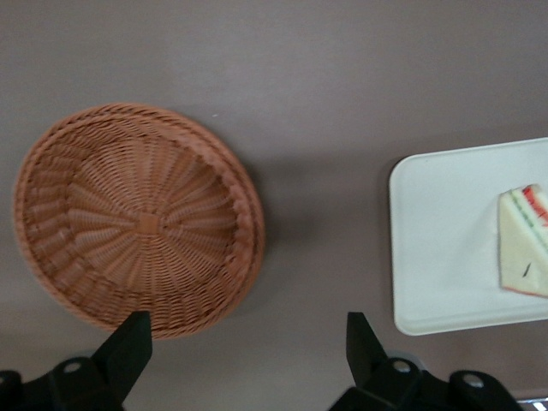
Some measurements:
Q1. What is the depth value of the basket at (138,219)?
A1. 42.8 centimetres

Q2. What depth would a depth sensor at the camera report for the tray at (437,240)?
A2. 45.4 centimetres

Q3. Distance of the tray at (437,240) relative to the pale wedge at (524,240)?
A3. 12.1 centimetres

Q4. How far does the camera sit from the spot at pixel (531,265)?
A4. 46.7 centimetres

Q5. Tell me the distance from the viewpoint to the pale wedge at (524,240).
A5. 45.6 centimetres

Q6. What distance is the spot at pixel (42,343) from the camera at?
A6. 49.5 centimetres

